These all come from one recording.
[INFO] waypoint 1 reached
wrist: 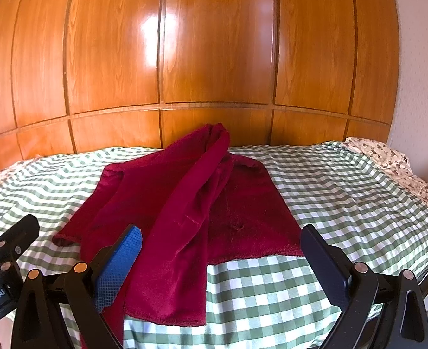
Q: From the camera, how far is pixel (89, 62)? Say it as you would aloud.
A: twenty inches
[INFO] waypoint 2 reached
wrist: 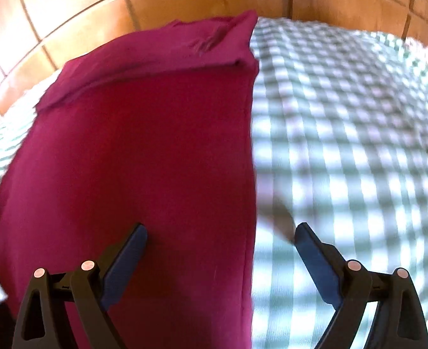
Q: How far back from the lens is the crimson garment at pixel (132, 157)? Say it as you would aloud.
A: six inches
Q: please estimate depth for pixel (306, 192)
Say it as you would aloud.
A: five inches
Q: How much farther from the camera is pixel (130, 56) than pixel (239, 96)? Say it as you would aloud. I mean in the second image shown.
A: two inches
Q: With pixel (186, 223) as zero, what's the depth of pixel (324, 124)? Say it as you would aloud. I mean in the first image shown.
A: eighteen inches
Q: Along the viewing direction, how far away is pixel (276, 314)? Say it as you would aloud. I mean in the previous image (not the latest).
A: seven inches
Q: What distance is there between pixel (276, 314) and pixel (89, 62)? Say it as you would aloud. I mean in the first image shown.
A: thirty-three inches
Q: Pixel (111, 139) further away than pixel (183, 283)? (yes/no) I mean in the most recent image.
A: yes
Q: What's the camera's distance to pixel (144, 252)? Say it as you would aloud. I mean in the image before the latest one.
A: eight inches
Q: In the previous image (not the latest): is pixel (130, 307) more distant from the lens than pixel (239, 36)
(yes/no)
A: no
